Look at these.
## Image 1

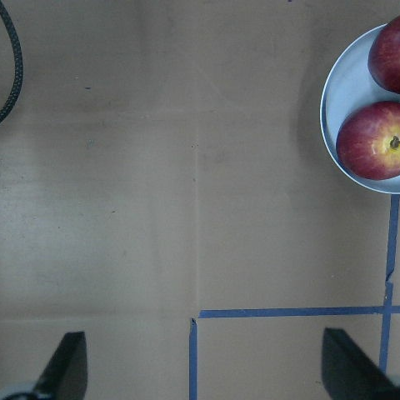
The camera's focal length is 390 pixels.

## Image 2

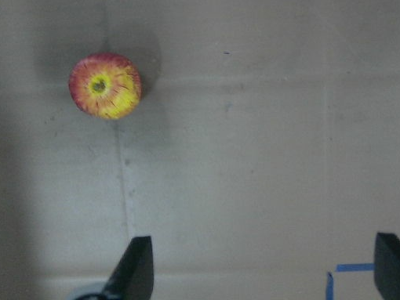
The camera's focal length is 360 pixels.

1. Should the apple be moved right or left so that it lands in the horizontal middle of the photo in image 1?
left
